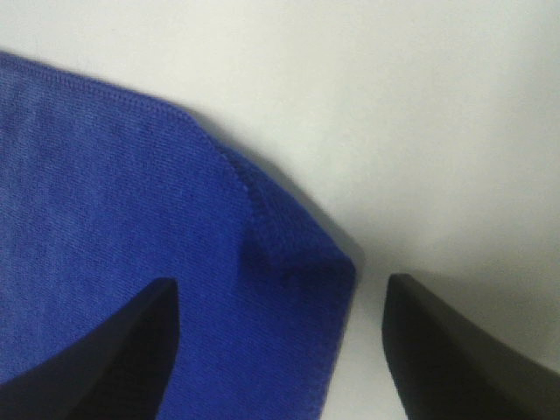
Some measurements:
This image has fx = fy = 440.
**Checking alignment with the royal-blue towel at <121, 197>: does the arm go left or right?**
left

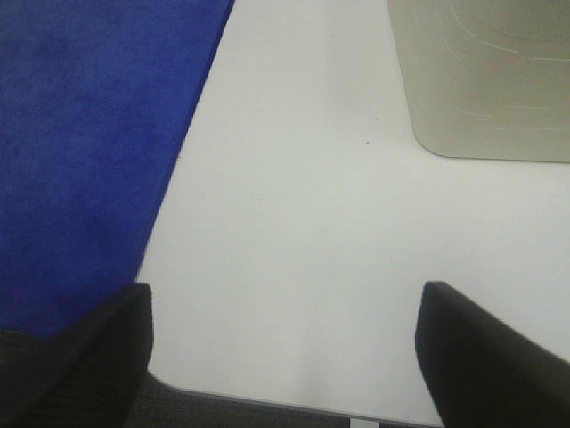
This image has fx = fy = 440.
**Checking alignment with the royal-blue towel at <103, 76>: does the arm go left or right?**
left

